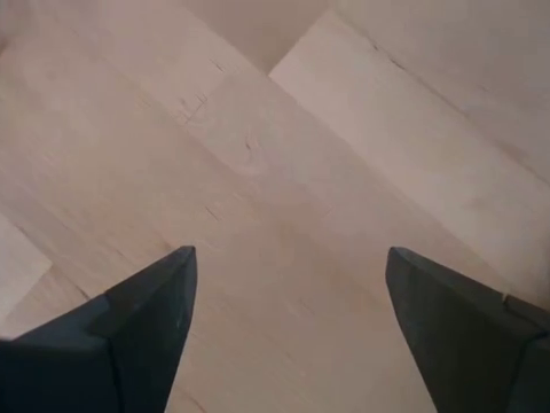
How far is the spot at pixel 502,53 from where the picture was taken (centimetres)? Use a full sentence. The camera is separated from the spot at pixel 502,53 by 17cm.
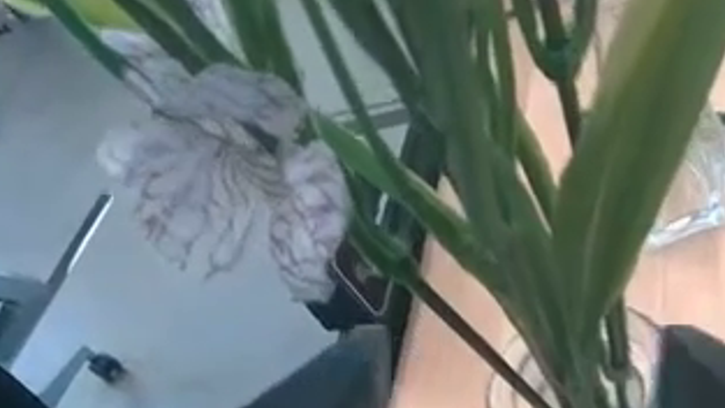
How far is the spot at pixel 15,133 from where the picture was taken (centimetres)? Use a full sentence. The camera is separated from the spot at pixel 15,133 by 322cm.
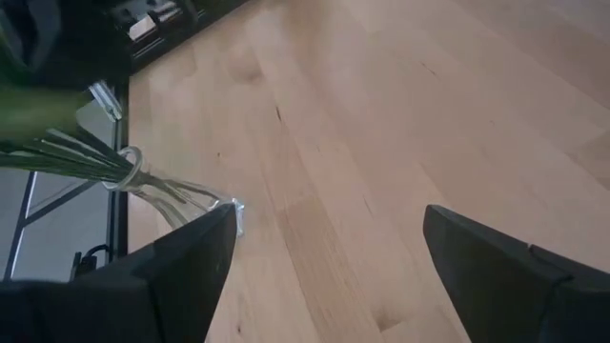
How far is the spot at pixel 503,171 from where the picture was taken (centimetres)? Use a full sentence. The camera is separated from the spot at pixel 503,171 by 24cm.
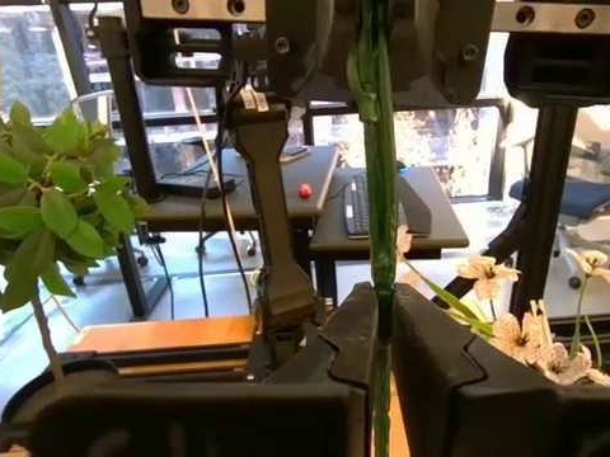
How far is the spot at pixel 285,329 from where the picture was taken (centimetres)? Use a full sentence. The camera is separated from the spot at pixel 285,329 by 63cm.
